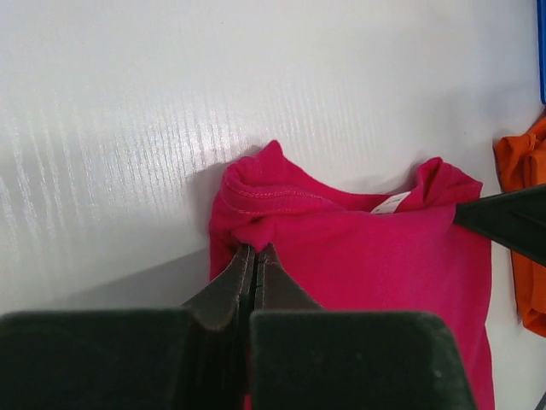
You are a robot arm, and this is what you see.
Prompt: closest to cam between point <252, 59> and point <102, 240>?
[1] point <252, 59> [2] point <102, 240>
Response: 2

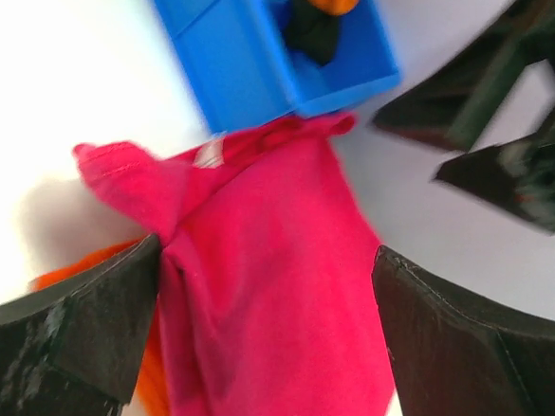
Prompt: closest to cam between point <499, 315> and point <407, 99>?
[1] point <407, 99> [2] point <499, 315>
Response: 2

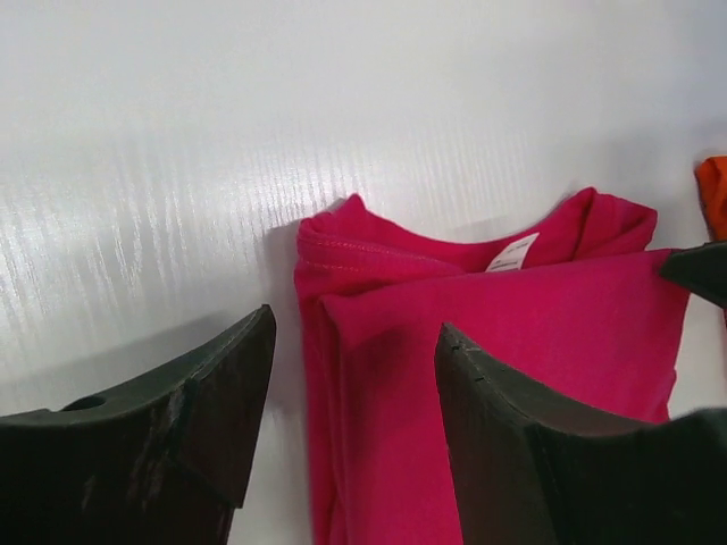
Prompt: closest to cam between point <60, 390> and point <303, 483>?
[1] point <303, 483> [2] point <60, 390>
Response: 2

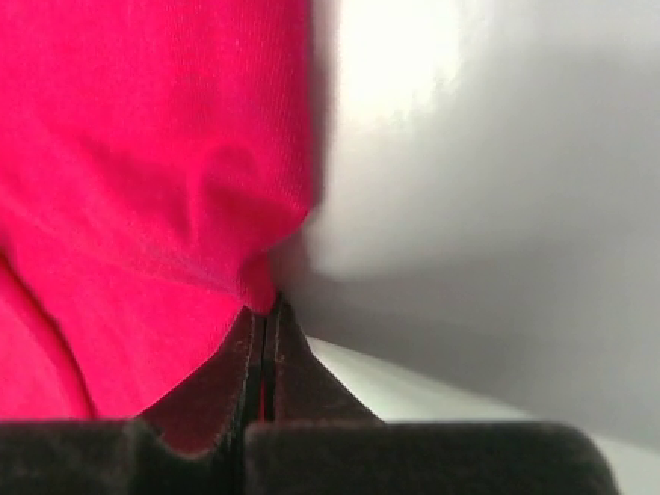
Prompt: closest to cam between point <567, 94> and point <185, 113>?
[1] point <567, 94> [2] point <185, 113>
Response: 1

